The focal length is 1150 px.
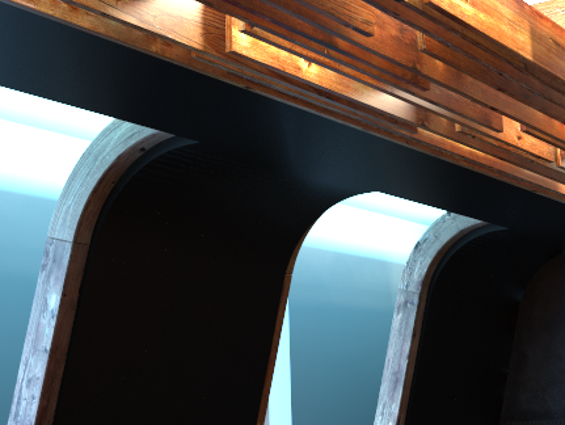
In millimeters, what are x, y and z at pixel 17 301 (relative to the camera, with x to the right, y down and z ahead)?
(-1486, 491, 6663)

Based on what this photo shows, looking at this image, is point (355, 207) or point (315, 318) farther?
point (355, 207)

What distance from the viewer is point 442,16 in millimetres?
3336

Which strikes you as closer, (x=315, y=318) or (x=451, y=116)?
(x=451, y=116)

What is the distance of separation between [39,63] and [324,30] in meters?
1.16

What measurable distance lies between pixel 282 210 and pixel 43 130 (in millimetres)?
1623

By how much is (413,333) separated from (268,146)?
3.15 meters

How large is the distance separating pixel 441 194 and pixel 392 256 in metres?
3.66

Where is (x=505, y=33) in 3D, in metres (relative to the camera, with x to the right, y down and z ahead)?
(0.70, -0.56, 3.54)

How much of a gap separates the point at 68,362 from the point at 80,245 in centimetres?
54

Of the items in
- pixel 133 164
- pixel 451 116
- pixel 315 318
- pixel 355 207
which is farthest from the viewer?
pixel 355 207

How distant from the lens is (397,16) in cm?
329

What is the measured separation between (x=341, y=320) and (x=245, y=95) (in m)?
5.14

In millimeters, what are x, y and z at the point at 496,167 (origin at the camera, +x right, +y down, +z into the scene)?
(1011, -214, 5379)

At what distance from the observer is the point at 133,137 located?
5.28 m

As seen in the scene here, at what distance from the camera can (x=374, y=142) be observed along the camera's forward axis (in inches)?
207

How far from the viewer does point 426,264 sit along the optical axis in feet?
26.4

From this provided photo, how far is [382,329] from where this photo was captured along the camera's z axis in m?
9.89

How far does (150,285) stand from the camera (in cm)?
582

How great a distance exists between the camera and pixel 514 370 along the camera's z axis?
933 centimetres

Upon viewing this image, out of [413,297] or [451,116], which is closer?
[451,116]

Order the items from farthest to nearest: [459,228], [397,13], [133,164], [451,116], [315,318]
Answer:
[315,318] > [459,228] > [133,164] > [451,116] > [397,13]

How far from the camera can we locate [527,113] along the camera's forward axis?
4.51 m
